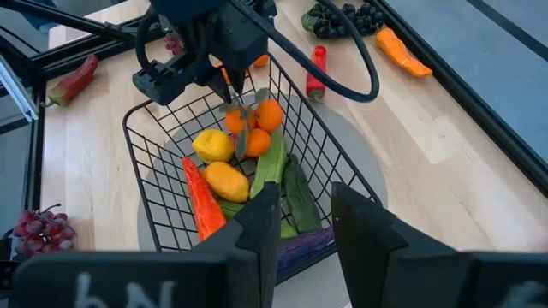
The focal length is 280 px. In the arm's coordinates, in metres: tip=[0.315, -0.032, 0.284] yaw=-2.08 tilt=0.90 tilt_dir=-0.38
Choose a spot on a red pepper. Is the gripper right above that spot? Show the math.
Red pepper: at (198, 206)
Spot straight below the gripper: (317, 279)
Error right in the image ~ -0.145 m
Error up in the image ~ 0.083 m
Image right, in the arm's axes = (cos(yaw), sin(yaw)) = (cos(-2.08), sin(-2.08)) = (-0.487, -0.873)
Image up, in the arm's axes = (-sin(yaw), cos(yaw)) = (0.873, -0.487)
Move = error right * image right + error up * image up = -0.145 * (-0.487, -0.873) + 0.083 * (0.873, -0.487) = (0.143, 0.086) m
New position = tip + move = (0.315, -0.032) + (0.143, 0.086) = (0.458, 0.054) m
Distance to move = sqrt(0.143**2 + 0.086**2) = 0.167 m
Lined up (within 0.02 m)? 0.167 >= 0.02, so no
